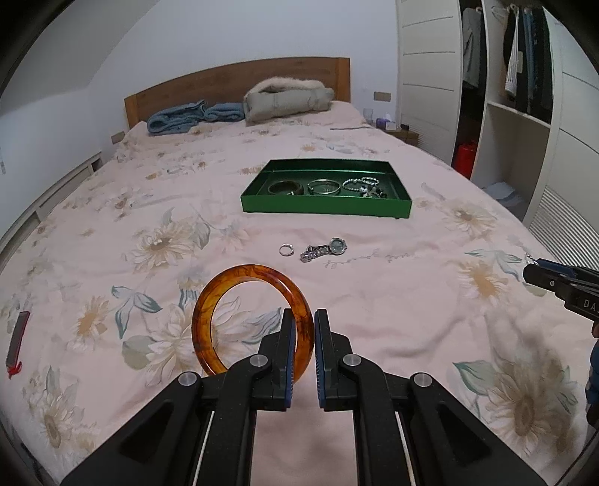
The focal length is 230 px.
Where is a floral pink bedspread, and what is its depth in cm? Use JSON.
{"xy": [150, 243], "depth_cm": 34.1}
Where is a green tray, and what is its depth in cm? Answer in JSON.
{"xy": [326, 208], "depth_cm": 37.9}
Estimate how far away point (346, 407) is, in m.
0.063
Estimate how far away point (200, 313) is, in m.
0.112
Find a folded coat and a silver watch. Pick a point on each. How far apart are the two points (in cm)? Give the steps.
Folded coat: pixel (288, 99), depth ≈ 110.5 cm
Silver watch: pixel (325, 250), depth ≈ 31.3 cm
Offset in the image plane ≈ 89.3 cm
Depth offset = 110.5 - 31.3 = 79.2 cm
Total distance = √(offset in the image plane² + depth offset²) = √(89.3² + 79.2²) = 119.4 cm
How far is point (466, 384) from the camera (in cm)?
15.9
